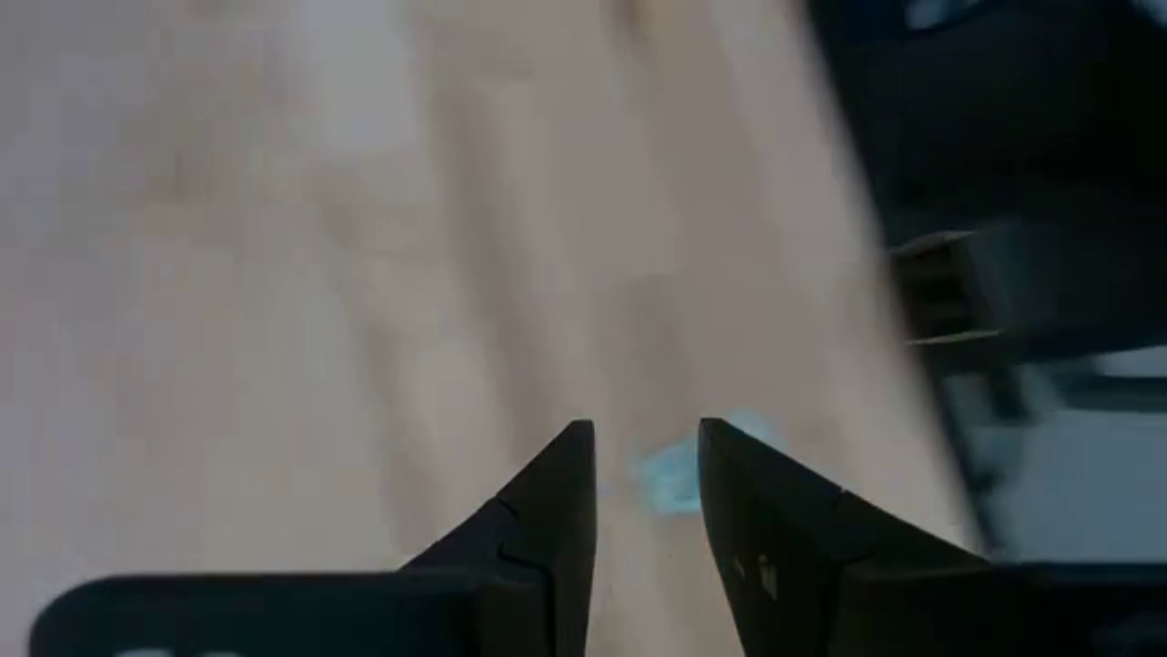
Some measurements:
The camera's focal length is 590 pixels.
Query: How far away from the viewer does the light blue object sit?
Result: roughly 9.6 in
